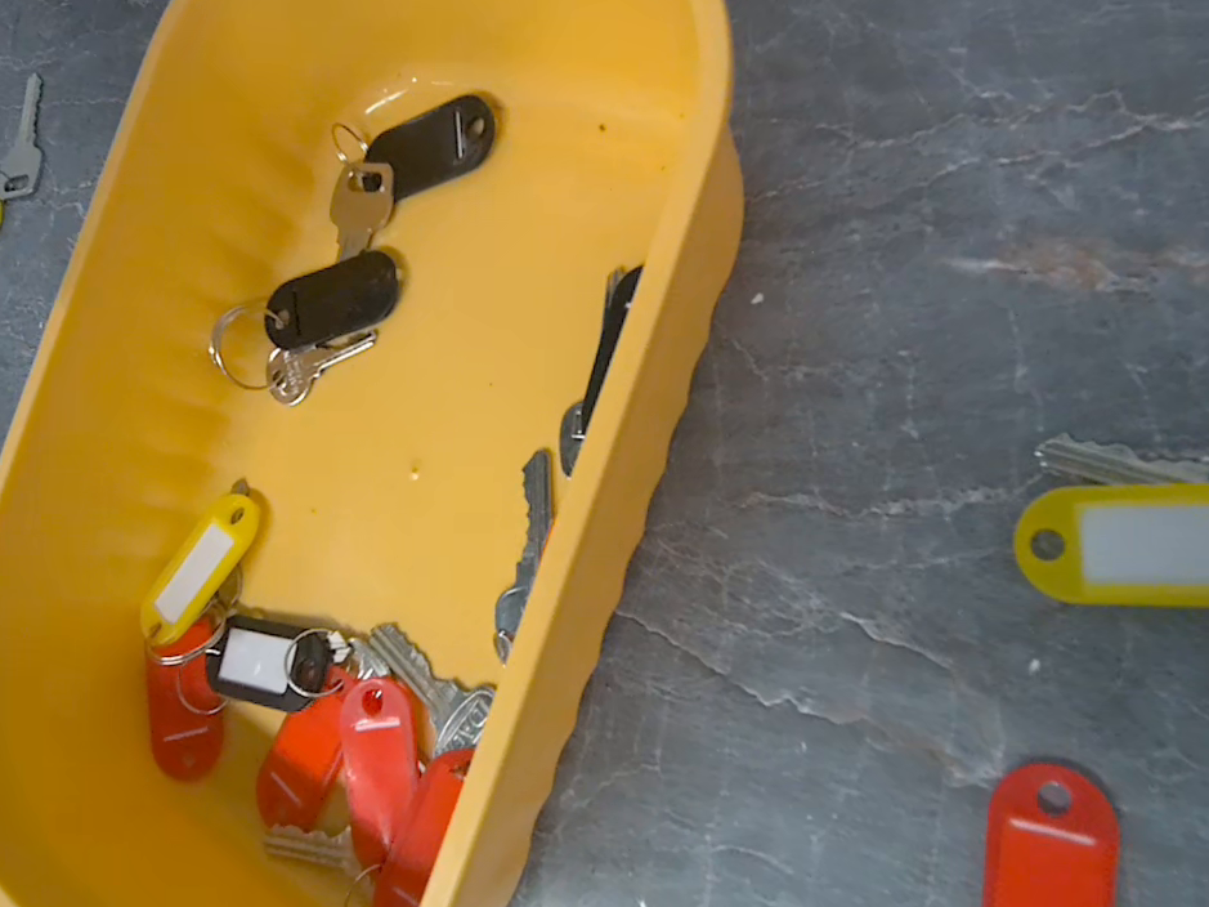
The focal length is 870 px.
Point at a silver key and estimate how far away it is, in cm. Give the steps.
Location: (23, 164)
Opposite edges: (16, 198), (32, 72)
Span in pixels = sqrt((32 - 16)**2 + (198 - 72)**2) = 127 px
Real span ~ 5.2 cm
Depth = focal length * real span / span in pixels = 870 * 5.2 / 127 = 35.6 cm
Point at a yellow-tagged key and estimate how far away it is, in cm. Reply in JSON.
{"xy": [1113, 545], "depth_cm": 17.1}
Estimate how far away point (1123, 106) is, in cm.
18.6
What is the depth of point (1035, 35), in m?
0.195
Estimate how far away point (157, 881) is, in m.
0.221
